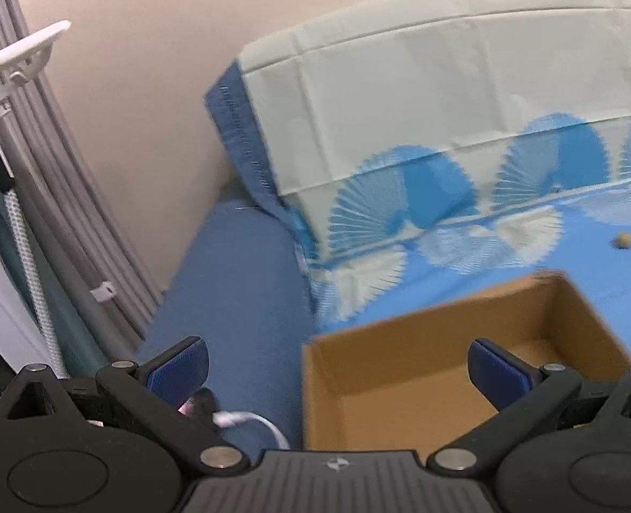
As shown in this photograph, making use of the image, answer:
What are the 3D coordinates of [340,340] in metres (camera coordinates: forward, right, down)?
(0.405, 0.025, 0.087)

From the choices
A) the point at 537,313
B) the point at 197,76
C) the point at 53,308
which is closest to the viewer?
the point at 537,313

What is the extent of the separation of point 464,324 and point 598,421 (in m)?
0.362

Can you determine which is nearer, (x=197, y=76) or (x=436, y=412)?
(x=436, y=412)

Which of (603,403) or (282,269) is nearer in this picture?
(603,403)

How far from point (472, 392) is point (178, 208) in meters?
0.784

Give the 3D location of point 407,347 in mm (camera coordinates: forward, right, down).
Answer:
(415, 99, 98)

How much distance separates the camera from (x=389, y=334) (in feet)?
1.327

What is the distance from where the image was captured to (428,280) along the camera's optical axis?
624 millimetres

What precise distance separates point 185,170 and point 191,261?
14.87 inches

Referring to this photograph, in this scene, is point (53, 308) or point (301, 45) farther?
point (53, 308)

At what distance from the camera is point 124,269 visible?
0.931m

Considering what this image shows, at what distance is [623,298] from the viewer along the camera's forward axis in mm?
435

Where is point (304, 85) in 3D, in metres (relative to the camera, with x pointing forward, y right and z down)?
(0.615, -0.020, -0.281)

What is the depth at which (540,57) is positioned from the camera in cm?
55.3

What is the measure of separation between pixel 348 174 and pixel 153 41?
521 millimetres

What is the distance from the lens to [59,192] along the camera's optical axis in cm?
74.6

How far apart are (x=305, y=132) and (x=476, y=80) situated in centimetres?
30.5

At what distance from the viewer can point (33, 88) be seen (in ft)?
2.256

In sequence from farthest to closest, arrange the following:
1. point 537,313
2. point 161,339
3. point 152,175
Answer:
point 152,175 → point 161,339 → point 537,313

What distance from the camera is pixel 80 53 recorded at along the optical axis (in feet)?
2.358

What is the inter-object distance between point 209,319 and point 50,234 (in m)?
0.444

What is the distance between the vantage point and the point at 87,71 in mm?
745
